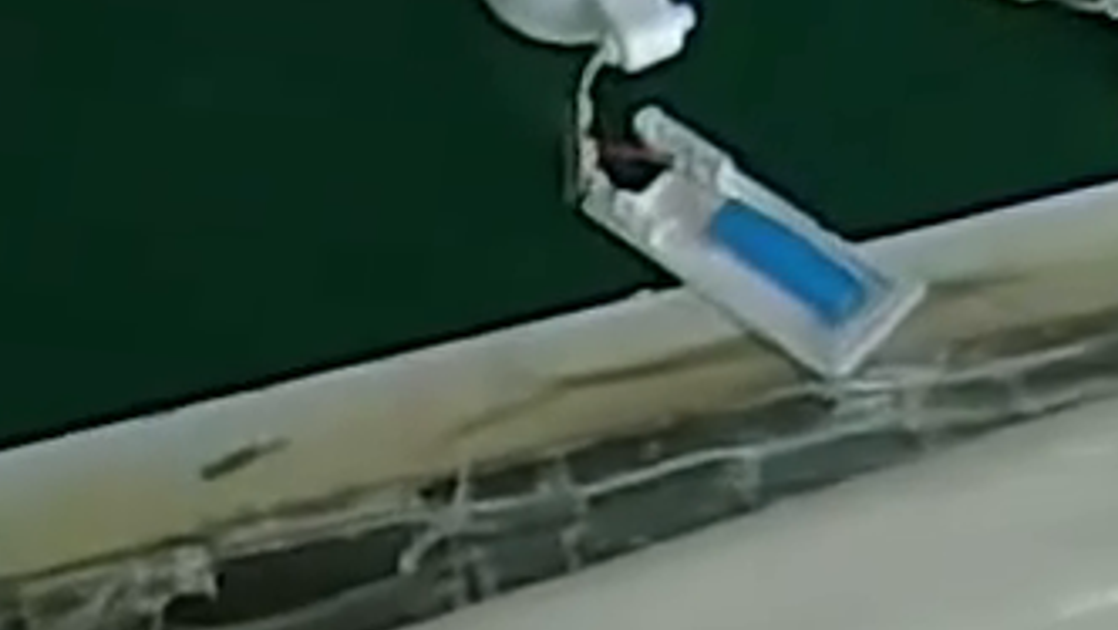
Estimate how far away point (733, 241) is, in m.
0.68
